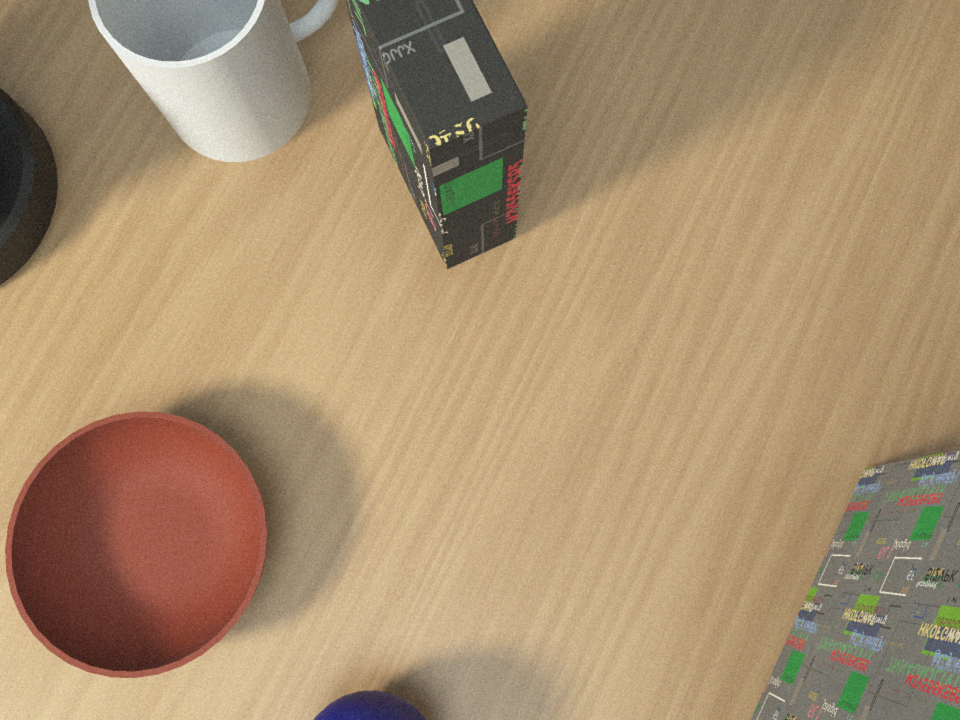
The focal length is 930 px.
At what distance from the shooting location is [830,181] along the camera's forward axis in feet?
1.71

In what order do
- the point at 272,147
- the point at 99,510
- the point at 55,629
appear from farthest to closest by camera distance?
the point at 272,147, the point at 99,510, the point at 55,629

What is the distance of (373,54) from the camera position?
39.1 centimetres

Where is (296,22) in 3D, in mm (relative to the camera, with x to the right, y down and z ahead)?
(-100, -184, 509)

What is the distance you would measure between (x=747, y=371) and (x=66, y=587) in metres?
0.37

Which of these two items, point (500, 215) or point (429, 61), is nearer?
point (429, 61)

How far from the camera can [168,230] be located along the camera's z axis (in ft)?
1.70

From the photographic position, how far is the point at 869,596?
0.40 meters

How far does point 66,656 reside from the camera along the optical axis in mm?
440

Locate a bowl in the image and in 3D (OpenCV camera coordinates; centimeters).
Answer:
(136, 544), at (-17.7, 9.5, 48.1)

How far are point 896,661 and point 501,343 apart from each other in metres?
0.24

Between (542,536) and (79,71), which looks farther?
(79,71)

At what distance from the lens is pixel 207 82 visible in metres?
0.44

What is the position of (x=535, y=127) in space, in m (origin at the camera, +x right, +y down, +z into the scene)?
(0.031, -0.131, 0.528)

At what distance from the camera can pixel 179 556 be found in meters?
0.48

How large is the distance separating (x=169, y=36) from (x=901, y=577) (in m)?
0.45

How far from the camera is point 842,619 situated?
0.42m

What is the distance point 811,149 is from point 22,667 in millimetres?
503
